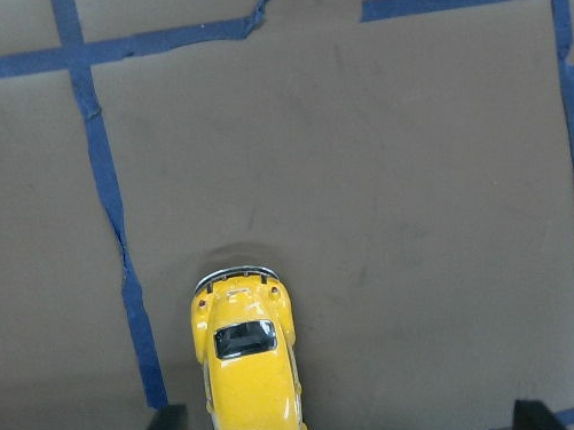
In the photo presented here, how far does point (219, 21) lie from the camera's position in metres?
0.25

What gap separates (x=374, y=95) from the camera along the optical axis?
10.39 inches

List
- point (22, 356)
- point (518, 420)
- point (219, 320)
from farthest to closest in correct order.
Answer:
1. point (22, 356)
2. point (219, 320)
3. point (518, 420)

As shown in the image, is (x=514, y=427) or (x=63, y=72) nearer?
(x=514, y=427)

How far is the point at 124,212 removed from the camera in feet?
0.85

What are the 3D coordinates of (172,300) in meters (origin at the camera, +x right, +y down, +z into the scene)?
(-0.057, 0.043, 0.268)

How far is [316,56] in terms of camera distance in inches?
10.21

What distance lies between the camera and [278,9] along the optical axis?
255 mm

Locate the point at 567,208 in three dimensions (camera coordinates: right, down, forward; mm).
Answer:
(152, -3, 281)

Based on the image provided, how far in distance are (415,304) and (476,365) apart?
0.05 metres

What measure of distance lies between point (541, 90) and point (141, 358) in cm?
24.8

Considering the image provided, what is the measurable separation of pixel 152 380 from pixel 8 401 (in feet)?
0.23

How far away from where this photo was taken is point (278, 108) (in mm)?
260

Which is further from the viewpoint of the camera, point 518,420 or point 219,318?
point 219,318

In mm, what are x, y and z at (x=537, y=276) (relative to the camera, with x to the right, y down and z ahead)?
(138, 34, 284)

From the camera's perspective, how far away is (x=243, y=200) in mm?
265

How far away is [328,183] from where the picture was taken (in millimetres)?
267

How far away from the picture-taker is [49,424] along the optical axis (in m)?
0.27

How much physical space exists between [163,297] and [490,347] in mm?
178

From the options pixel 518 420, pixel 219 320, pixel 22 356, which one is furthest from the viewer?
pixel 22 356

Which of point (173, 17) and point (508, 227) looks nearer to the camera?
point (173, 17)

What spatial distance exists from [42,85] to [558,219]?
269 millimetres

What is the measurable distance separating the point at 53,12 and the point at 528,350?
297 millimetres
